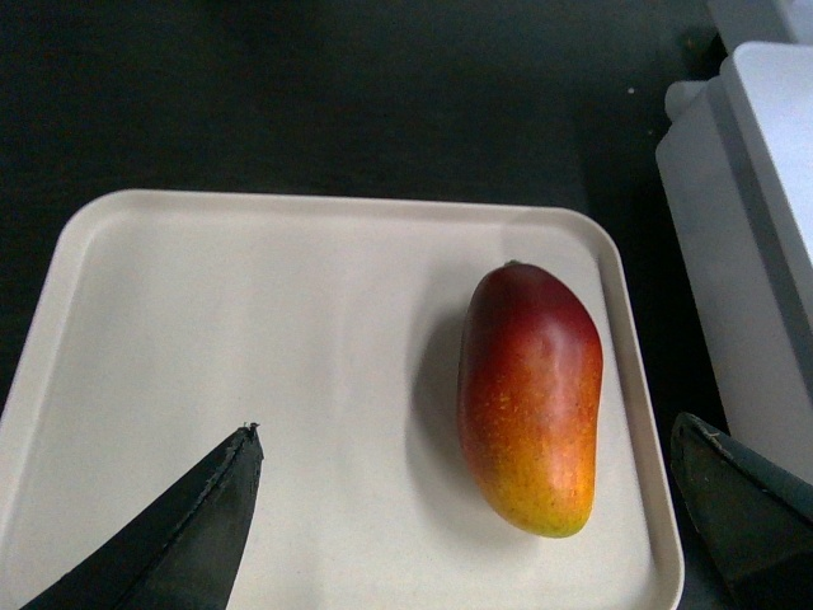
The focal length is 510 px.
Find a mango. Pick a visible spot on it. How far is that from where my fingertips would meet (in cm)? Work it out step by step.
Where the fingertips would meet: pixel (462, 431), depth ≈ 10.0 cm
Mango: pixel (531, 359), depth ≈ 20.6 cm
Forward = object depth - fingertip depth = 20.6 - 10.0 = 10.6 cm
Right of the fingertips ≈ 3.7 cm
Down from the fingertips ≈ -0.5 cm
Distance = √(forward² + right² + down²) = √(10.6² + 3.7² + (-0.5)²) = 11.2 cm
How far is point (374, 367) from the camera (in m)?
0.259
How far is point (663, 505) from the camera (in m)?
0.235
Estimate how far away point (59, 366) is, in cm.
24.5
